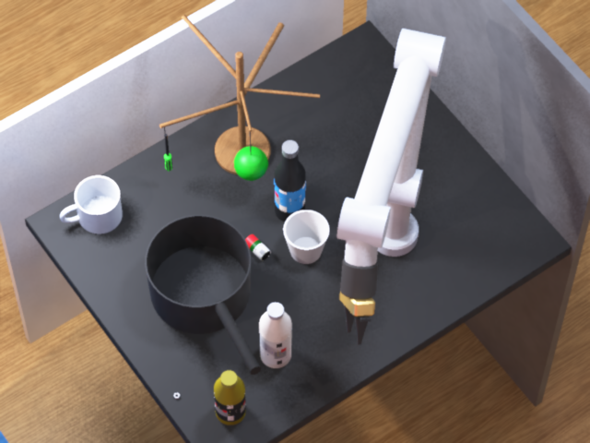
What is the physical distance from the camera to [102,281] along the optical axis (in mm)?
3828

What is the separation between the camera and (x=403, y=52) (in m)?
3.493

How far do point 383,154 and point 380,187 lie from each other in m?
0.062

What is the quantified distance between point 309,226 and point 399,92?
47.5 centimetres

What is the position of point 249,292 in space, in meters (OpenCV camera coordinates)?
(-0.088, 0.136, 3.793)

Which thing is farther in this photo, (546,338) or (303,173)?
(546,338)

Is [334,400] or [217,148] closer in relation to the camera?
[334,400]

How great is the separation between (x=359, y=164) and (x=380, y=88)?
19.1cm

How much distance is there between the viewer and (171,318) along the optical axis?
12.293 feet

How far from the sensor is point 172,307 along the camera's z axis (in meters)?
3.697

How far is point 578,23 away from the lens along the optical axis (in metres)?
5.029

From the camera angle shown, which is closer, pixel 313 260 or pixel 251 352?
pixel 251 352

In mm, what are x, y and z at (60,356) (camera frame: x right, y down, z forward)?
(-540, 311, 4544)

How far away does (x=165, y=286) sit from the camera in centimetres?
381.8

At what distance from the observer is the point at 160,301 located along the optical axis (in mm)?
3711

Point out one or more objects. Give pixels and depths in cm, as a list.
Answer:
- mug (96, 205): 390.9 cm
- pot (201, 278): 382.7 cm

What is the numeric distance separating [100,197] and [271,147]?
0.359 m

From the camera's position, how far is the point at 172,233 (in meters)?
3.792
